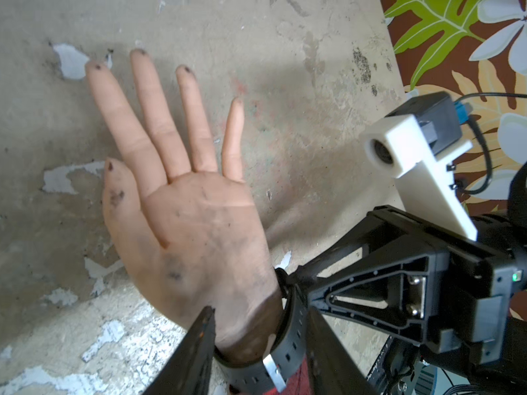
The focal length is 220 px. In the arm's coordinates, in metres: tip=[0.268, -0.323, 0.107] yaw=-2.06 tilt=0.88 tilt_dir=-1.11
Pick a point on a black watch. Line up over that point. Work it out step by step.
Black watch: pixel (255, 377)
Spot straight below the gripper: (222, 301)
Error right in the image ≈ 0.019 m
Error up in the image ≈ -0.040 m
Image right, in the arm's axes = (cos(yaw), sin(yaw)) = (cos(-2.06), sin(-2.06)) = (-0.470, -0.883)
Image up, in the arm's axes = (-sin(yaw), cos(yaw)) = (0.883, -0.470)
Move = error right × image right + error up × image up = 0.019 × (-0.470, -0.883) + (-0.040) × (0.883, -0.470) = (-0.044, 0.002) m
Goal = tip + move = (0.268, -0.323) + (-0.044, 0.002) = (0.224, -0.321) m
Length of the move = √((-0.044)² + 0.002²) = 0.044 m
Lined up already (within 0.02 m)? 0.044 ≥ 0.02, so no
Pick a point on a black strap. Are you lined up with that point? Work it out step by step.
Black strap: pixel (518, 209)
Spot straight below the gripper: (222, 301)
Error right in the image ≈ 0.178 m
Error up in the image ≈ 0.052 m
Image right, in the arm's axes = (cos(yaw), sin(yaw)) = (cos(-2.06), sin(-2.06)) = (-0.470, -0.883)
Image up, in the arm's axes = (-sin(yaw), cos(yaw)) = (0.883, -0.470)
Move = error right × image right + error up × image up = 0.178 × (-0.470, -0.883) + 0.052 × (0.883, -0.470) = (-0.038, -0.182) m
Goal = tip + move = (0.268, -0.323) + (-0.038, -0.182) = (0.230, -0.505) m
Length of the move = √((-0.038)² + (-0.182)²) = 0.186 m
Lined up (within 0.02 m)? 0.186 ≥ 0.02, so no
